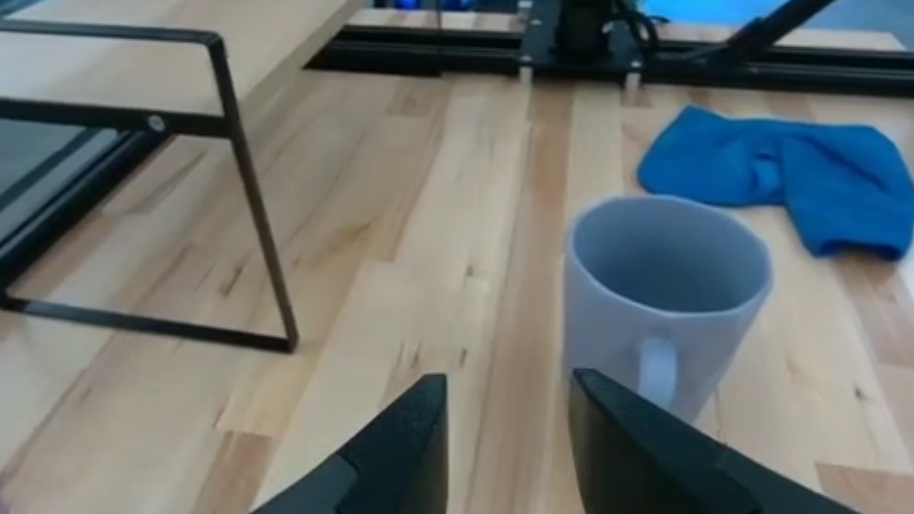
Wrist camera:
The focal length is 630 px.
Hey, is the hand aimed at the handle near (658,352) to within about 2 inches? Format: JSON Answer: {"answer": false}
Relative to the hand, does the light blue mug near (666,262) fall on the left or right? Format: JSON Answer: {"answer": "right"}
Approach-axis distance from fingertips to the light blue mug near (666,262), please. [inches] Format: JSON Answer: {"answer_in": 8.2}
